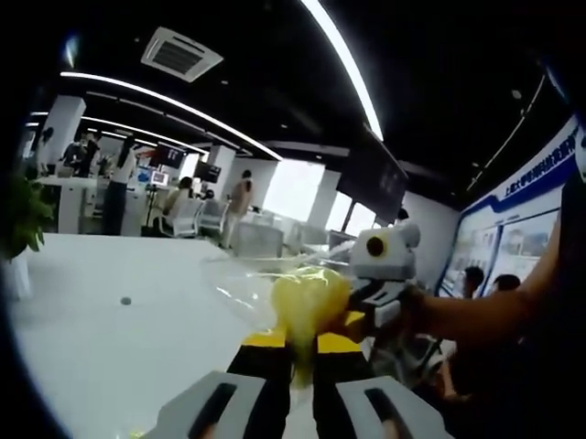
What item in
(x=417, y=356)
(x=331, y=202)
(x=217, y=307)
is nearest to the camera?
(x=217, y=307)

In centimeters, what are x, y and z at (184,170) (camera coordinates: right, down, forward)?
(-363.1, -201.2, 490.4)

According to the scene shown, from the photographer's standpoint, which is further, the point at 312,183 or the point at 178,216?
the point at 312,183

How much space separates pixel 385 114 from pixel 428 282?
310.5cm

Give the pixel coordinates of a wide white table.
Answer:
(101, 357)

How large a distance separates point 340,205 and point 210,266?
3865 mm

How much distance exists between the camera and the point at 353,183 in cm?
77.9

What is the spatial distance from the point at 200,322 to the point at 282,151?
497.7 cm

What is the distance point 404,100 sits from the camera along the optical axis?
1.586m

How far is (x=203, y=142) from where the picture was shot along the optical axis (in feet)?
15.922

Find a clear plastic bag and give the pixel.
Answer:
(240, 282)

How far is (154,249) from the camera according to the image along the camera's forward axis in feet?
2.357

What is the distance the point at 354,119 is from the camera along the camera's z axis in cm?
250.6

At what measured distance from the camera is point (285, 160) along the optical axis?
497.3 centimetres

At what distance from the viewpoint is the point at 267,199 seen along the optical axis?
511.0cm

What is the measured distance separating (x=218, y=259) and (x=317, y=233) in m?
3.326

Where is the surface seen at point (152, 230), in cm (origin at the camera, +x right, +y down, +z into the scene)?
(-206.7, -8.3, 207.6)

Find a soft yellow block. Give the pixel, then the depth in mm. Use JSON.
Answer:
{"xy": [308, 300], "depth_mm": 111}

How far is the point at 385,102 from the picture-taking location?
1.779m

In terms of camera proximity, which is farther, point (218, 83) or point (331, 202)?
point (331, 202)
